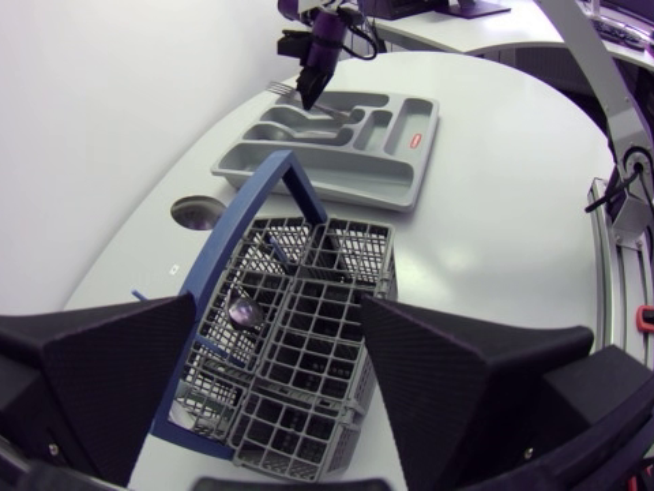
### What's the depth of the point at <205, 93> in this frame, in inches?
~29.2 in

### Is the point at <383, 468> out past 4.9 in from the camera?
yes

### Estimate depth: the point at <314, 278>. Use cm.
~26.0 cm

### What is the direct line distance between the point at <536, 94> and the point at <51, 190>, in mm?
~1066 mm

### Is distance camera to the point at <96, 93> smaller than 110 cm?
yes

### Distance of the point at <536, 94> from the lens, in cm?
~51.2 cm

